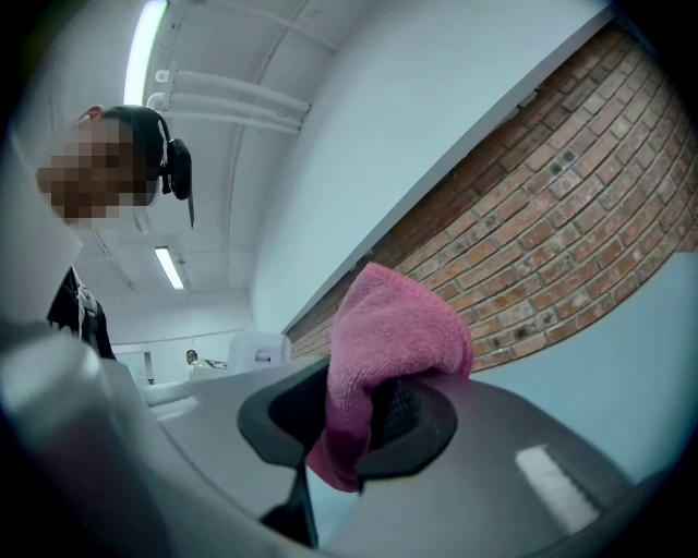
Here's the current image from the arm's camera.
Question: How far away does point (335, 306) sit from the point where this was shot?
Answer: I'd estimate 110.3 centimetres.

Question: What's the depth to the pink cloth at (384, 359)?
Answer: I'd say 7.4 centimetres.

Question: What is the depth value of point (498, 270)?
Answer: It's 41.5 centimetres away.

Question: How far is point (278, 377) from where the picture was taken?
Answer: Roughly 6.5 centimetres from the viewpoint.

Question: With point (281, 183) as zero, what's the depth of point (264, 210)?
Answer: Point (264, 210) is 58.2 centimetres farther back.

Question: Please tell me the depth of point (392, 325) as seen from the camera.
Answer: About 8.2 centimetres from the camera.

